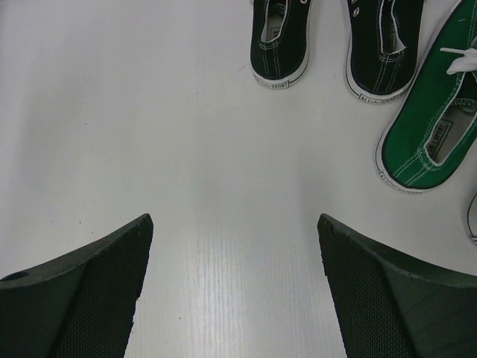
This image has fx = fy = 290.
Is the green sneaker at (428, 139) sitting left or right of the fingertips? right
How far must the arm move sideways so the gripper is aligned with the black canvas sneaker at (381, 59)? right by 12.2 centimeters
